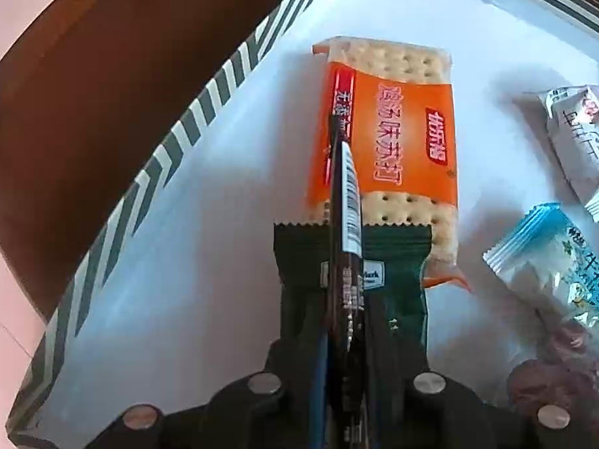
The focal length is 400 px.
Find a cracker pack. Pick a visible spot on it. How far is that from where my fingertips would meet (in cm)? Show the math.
Where the fingertips would meet: at (343, 305), depth ~ 13.1 cm
Cracker pack: at (388, 93), depth ~ 16.5 cm
Ahead = object depth - fingertip depth = 16.5 - 13.1 = 3.4 cm
Right of the fingertips ~ 1.9 cm
Down from the fingertips ~ -8.0 cm
Straight-line distance = sqrt(ahead**2 + right**2 + down**2) = sqrt(3.4**2 + 1.9**2 + (-8.0)**2) = 8.9 cm
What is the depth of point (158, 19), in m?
0.201
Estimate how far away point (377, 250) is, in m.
0.130
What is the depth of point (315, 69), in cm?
18.2
